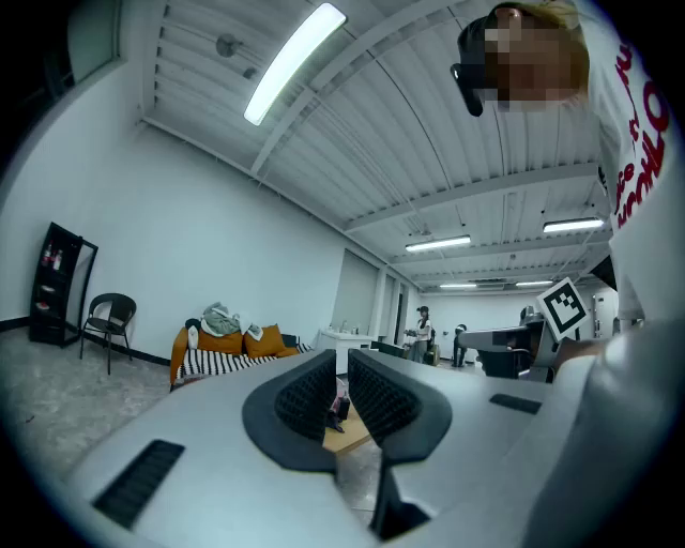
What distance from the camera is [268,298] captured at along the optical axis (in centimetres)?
226.0

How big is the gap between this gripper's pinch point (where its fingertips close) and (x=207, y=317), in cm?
213.5

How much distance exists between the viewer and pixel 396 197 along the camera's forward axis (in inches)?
90.55

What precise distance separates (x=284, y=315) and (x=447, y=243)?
3.00 metres

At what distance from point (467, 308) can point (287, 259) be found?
5.68 metres

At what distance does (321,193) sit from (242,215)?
1.29 meters

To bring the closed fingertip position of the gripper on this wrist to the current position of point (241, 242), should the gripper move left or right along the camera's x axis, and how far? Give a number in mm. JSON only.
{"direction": "left", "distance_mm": 1394}

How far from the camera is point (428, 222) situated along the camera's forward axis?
266.6 centimetres

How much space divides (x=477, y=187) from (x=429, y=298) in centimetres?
478.5

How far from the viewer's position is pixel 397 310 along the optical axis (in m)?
5.19

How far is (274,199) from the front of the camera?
2.41 m

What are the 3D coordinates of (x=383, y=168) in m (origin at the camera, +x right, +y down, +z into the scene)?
(0.552, -1.337, 1.848)

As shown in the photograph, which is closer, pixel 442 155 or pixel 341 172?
pixel 442 155

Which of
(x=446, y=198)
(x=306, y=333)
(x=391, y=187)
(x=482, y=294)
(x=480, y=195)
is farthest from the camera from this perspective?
(x=482, y=294)

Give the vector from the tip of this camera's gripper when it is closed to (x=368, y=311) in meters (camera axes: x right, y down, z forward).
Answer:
(0.744, 1.032, 4.171)

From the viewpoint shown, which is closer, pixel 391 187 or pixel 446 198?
pixel 446 198

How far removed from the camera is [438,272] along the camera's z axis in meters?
4.84

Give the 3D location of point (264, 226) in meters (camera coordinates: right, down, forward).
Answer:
(-1.157, -0.697, 2.290)

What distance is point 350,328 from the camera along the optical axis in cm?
341.8

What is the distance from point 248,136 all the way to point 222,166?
62.9 cm

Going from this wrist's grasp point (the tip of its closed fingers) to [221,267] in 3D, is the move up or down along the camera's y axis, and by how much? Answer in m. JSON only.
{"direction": "up", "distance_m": 0.118}

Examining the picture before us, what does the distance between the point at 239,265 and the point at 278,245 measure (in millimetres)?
689

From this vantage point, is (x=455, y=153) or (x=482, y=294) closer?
(x=455, y=153)

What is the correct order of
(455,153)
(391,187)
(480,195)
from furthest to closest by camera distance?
(391,187)
(480,195)
(455,153)

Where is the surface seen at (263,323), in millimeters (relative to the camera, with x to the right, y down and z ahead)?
(-1121, 755, 2171)

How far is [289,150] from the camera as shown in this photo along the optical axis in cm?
177.5

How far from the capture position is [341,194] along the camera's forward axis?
248.8 centimetres
